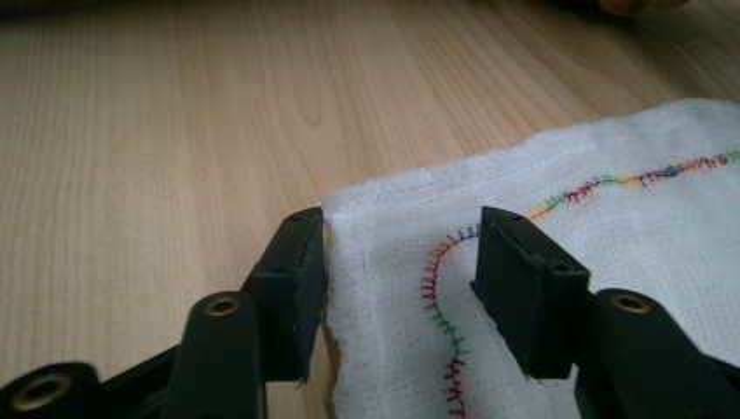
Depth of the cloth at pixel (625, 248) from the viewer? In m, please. 0.125 m.
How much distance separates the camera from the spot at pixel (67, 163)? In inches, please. 4.7 in.
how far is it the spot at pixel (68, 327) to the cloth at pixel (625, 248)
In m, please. 0.166 m.
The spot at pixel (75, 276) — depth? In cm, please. 10.4 cm.
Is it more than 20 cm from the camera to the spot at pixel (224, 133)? Nope.
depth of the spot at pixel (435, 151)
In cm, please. 13.6 cm.
